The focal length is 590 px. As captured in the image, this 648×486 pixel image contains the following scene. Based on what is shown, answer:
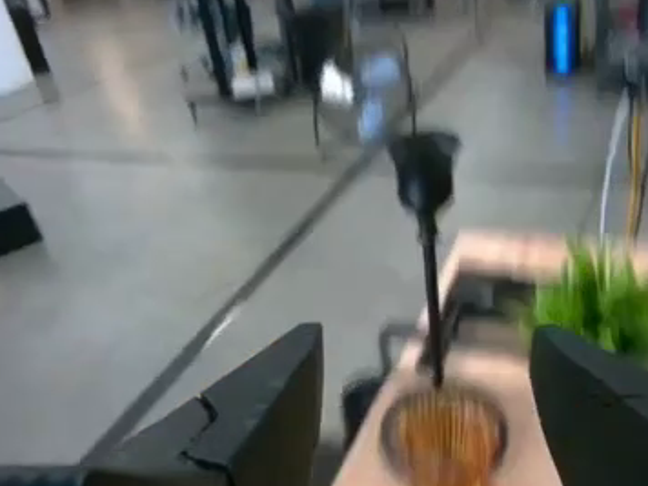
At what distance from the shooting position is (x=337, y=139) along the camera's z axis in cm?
335.6

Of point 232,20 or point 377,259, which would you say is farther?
point 232,20

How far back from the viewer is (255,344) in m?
1.952

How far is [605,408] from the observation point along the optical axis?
0.076 metres

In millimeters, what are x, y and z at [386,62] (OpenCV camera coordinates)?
(343, -964, 3141)

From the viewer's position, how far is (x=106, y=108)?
450.1 centimetres

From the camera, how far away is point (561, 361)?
8.9 centimetres

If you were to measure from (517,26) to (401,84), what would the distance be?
220.5cm

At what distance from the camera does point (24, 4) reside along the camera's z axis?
5.124 metres

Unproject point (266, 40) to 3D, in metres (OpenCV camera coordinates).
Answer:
(-0.382, -1.389, 4.105)

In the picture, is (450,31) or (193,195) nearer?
(193,195)

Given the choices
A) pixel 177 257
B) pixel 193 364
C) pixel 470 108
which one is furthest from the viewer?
pixel 470 108

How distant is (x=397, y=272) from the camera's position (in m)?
2.154

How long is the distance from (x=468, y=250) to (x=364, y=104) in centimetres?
256.4

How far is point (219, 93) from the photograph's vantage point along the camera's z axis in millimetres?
4209

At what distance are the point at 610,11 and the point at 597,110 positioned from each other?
2.557ft

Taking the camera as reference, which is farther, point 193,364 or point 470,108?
point 470,108

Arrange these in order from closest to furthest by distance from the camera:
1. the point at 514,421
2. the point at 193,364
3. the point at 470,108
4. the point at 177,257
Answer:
the point at 514,421 → the point at 193,364 → the point at 177,257 → the point at 470,108

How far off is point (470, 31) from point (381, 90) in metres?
2.233

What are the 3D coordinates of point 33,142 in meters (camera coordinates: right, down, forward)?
(-1.904, -0.662, 4.065)

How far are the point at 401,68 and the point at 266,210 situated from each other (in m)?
1.175

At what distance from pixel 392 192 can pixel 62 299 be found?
1.442 meters

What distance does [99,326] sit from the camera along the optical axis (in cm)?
219.1
